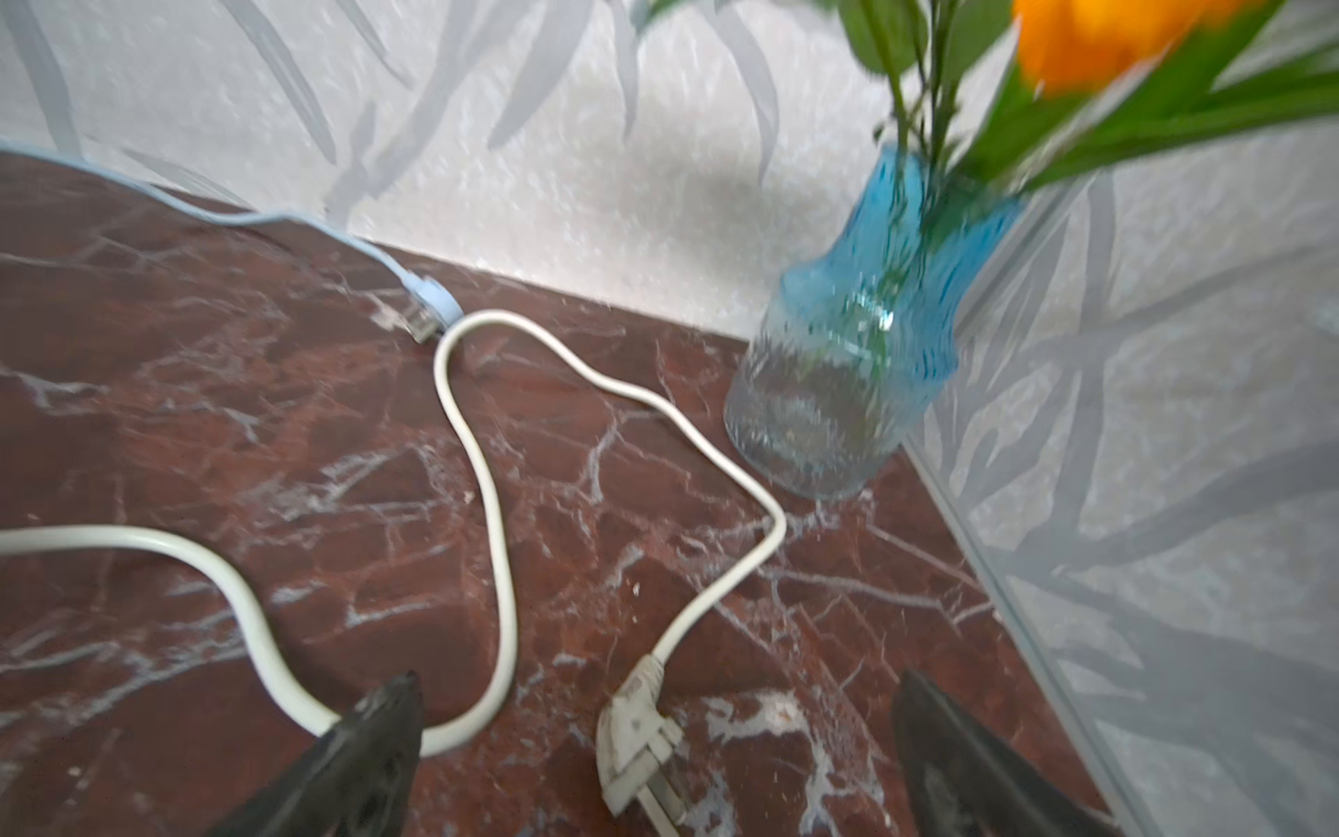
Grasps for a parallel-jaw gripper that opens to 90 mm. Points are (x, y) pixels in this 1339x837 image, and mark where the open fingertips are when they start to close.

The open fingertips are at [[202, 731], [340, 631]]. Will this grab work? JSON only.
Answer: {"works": true}

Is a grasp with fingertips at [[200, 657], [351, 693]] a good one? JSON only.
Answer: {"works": false, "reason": "slips"}

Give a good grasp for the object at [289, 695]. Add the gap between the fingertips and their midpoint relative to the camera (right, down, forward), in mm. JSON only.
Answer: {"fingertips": [[186, 748], [349, 618]], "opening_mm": 56, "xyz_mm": [-143, 90, 178]}

